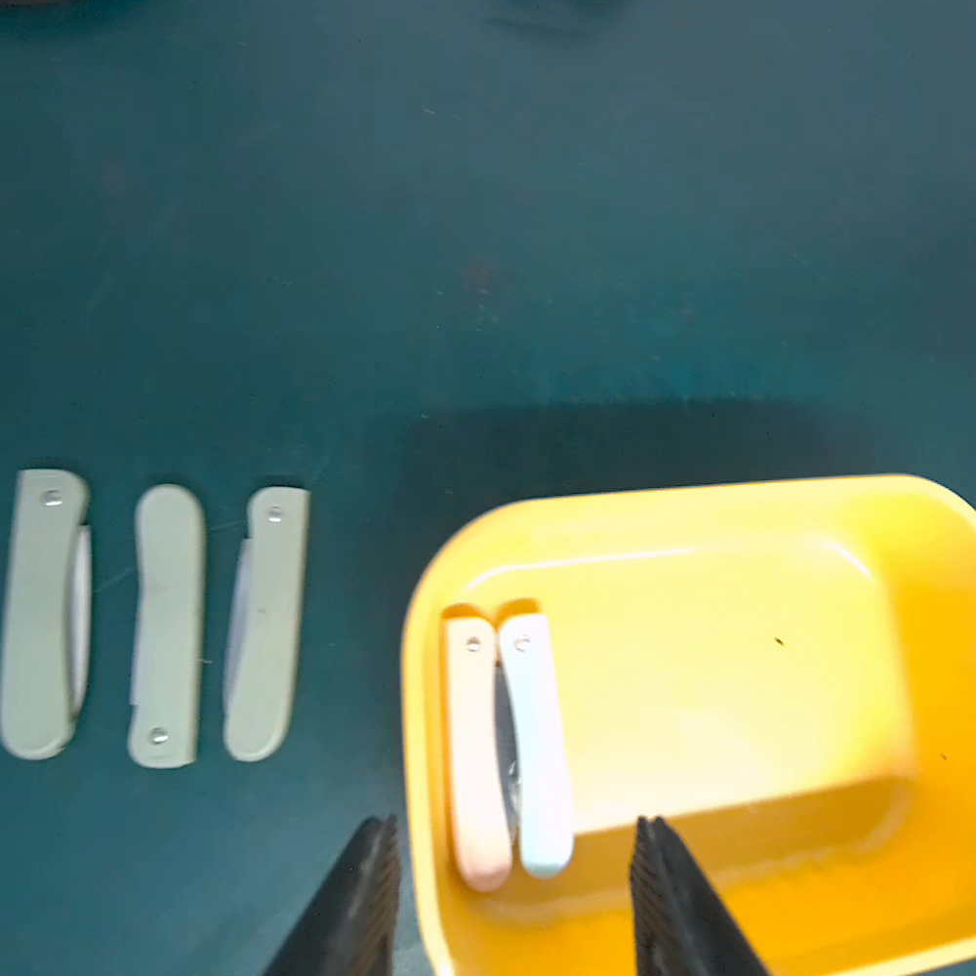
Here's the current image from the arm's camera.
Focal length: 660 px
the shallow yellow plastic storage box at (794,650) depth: 29.9 cm.
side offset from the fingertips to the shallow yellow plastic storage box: Right: 12.4 cm.
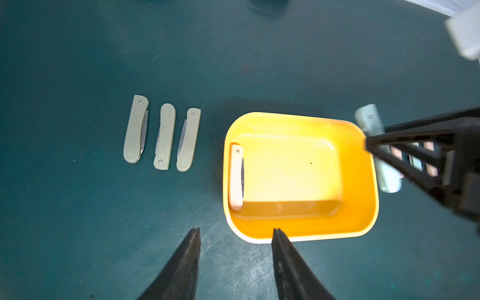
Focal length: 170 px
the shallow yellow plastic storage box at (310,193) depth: 30.0 cm.
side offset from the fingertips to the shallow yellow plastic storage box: Right: 13.0 cm.
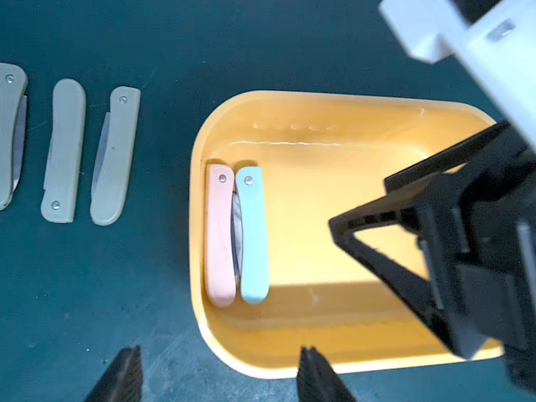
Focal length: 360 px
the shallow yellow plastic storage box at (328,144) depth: 29.7 cm.
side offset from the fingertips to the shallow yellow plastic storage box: Right: 8.8 cm.
